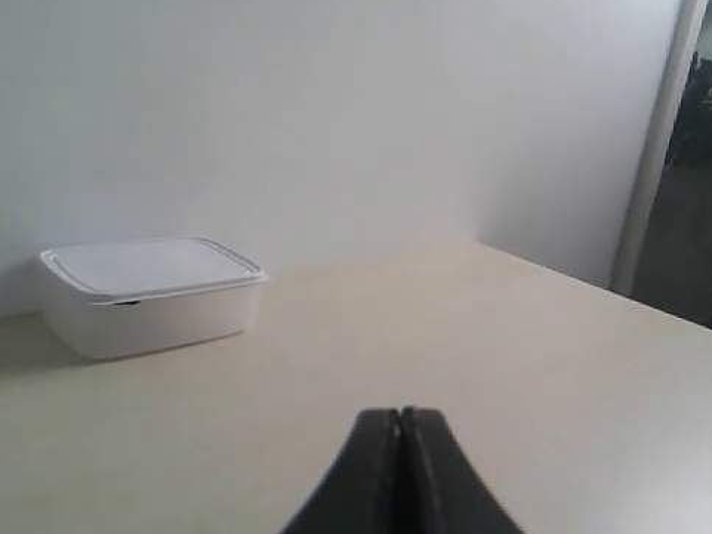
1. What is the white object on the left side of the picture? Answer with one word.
Container
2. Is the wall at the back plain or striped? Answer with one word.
Plain
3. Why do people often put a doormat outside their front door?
To wipe dirt off shoes
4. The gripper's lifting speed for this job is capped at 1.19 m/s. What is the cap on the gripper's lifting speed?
The lifting speed is capped at 1.19 m/s.
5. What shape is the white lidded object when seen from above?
Rectangular with rounded corners
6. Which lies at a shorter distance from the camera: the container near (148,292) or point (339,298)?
The container near (148,292)
